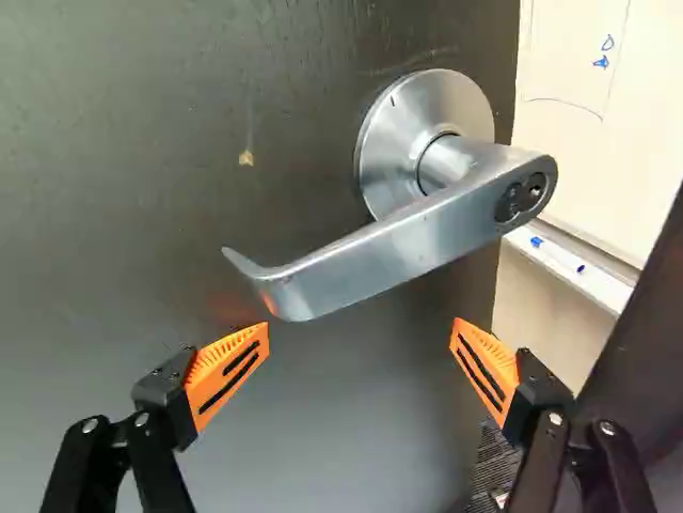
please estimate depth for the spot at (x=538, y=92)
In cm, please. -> 47.2 cm
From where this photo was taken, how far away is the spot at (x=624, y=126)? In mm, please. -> 348 mm
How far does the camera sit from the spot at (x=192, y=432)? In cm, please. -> 11.4 cm
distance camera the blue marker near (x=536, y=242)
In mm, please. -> 545 mm
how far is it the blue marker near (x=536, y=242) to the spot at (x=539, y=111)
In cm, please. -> 25.6 cm
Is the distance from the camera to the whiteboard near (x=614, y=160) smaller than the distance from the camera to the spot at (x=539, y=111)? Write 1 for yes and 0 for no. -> 1
